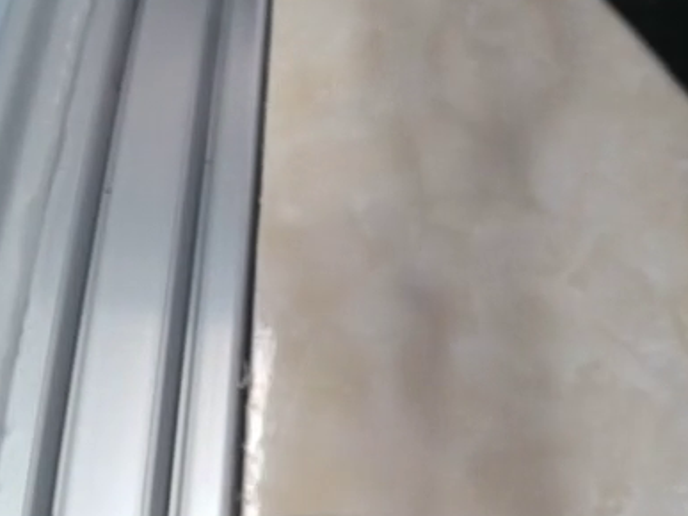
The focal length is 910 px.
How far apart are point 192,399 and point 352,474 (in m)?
0.042

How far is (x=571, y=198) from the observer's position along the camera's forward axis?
224 millimetres

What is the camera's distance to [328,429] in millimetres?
201

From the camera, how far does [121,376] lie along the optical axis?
0.703ft

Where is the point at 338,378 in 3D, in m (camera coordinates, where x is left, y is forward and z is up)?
(0.001, 0.207, -0.028)

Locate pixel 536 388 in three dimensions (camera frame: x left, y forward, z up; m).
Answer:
(-0.043, 0.200, -0.029)

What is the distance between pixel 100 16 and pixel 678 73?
0.762ft

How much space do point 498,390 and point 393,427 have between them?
2.5cm

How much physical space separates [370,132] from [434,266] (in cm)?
4.5

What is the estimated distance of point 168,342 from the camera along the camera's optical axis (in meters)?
0.217

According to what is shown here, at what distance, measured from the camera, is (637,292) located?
20.9cm

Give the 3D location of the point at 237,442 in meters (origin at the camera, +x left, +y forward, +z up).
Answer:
(0.024, 0.202, -0.042)

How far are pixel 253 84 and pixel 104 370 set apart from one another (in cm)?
9.4

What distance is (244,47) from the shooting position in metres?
0.267

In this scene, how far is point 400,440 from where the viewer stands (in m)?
0.198

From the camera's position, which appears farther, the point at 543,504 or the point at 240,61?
the point at 240,61

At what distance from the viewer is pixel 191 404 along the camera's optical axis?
20.8 cm

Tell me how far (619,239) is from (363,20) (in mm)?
102

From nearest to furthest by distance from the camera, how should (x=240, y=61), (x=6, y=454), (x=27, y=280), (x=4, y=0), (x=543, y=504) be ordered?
(x=543, y=504) < (x=6, y=454) < (x=27, y=280) < (x=240, y=61) < (x=4, y=0)

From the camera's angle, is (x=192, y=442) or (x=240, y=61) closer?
(x=192, y=442)

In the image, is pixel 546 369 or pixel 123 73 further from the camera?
pixel 123 73

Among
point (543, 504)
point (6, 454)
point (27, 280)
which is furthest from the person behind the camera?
point (27, 280)

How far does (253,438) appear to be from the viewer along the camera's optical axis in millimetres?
202
